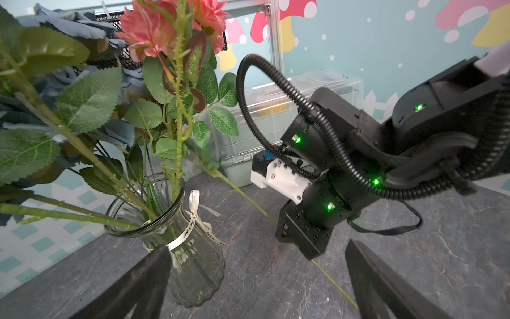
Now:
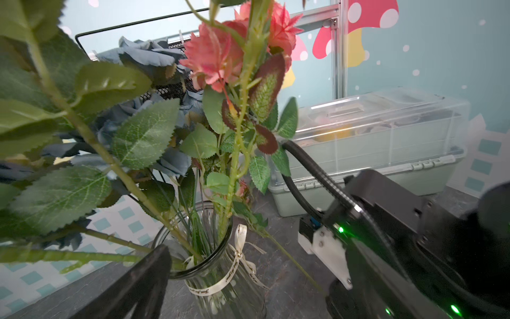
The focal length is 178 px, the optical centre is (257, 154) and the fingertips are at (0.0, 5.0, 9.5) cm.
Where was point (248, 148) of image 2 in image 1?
[189, 112]
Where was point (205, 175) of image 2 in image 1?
[153, 143]
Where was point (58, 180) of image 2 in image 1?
[2, 140]
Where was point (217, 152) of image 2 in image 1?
[163, 120]
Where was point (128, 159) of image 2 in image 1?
[74, 122]
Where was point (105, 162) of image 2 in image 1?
[50, 125]
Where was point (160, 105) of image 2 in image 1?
[101, 73]
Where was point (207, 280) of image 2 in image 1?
[165, 238]
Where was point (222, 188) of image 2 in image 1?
[171, 153]
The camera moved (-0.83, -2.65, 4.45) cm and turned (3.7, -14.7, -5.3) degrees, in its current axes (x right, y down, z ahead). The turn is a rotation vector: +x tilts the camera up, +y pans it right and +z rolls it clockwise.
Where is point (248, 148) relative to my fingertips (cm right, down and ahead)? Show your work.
In image 1: (189, 112)
Lens distortion: small, but non-square pixels can throw off triangulation
Depth by eye ≈ 14.6 cm
Right of the camera = (x − centre x) × depth ÷ focal length = (248 − 257) × 14.6 ÷ 178 = -0.7 cm
Down from the camera = (y − centre y) × depth ÷ focal length = (148 − 154) × 14.6 ÷ 178 = -0.5 cm
From the fingertips = (right, down, depth) − fingertips = (-0.7, -0.5, 14.6) − (0.0, 5.0, 9.5) = (-0.7, -5.5, 5.1) cm
Between the fingers? no
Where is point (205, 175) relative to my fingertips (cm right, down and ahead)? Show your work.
In image 1: (153, 143)
Lens distortion: small, but non-square pixels can throw off triangulation
Depth by eye ≈ 18.8 cm
Right of the camera ≈ -5.5 cm
Down from the camera ≈ 2.0 cm
From the fingertips = (right, down, depth) − fingertips = (-5.5, 2.0, 18.8) − (0.0, 5.0, 9.5) = (-5.5, -3.0, 9.3) cm
Between the fingers? no
